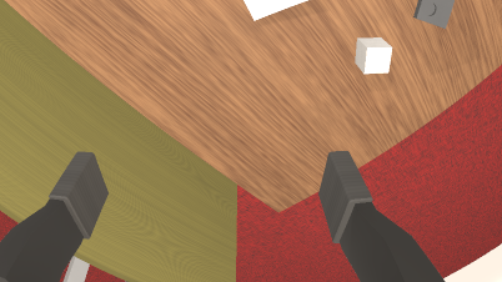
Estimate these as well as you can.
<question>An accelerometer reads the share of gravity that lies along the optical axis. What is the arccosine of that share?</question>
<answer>40 deg.</answer>
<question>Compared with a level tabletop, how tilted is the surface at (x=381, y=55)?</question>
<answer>1 deg.</answer>
